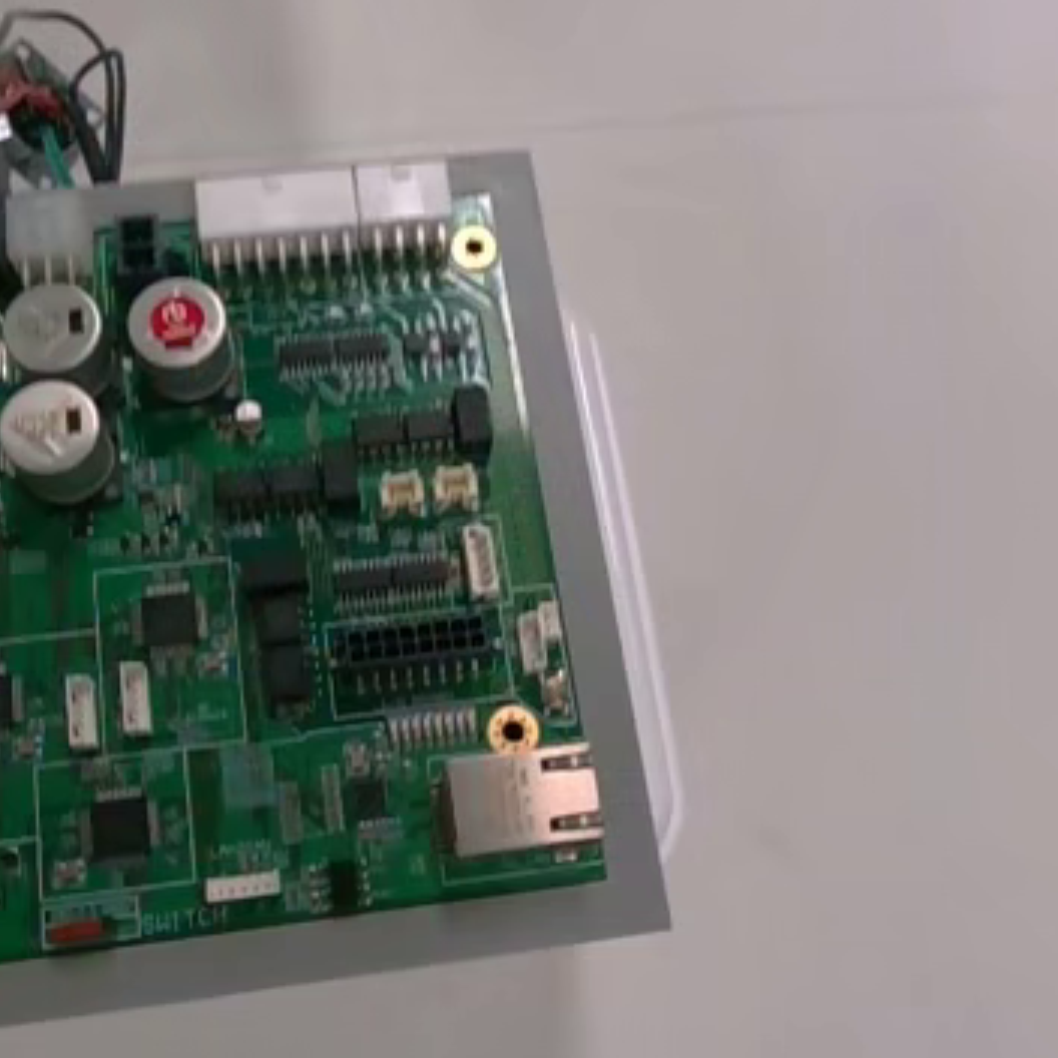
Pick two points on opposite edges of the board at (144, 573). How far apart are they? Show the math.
Physical size ≈ 13.9 cm
Endpoints: (108, 226), (183, 937)
Apparent size = sqrt((183 - 108)^2 + (937 - 226)^2) = 715 px
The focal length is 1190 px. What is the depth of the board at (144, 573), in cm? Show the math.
Distance from the camera = focal length * physical size / apparent size = 1190 * 13.9 / 715 = 23.1 cm
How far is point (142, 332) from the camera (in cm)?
21.6
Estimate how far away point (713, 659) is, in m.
0.36
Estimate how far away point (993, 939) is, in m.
0.34
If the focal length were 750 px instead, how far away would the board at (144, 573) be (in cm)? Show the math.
Distance from the camera = focal length * physical size / apparent size = 750 * 13.9 / 715 = 14.6 cm
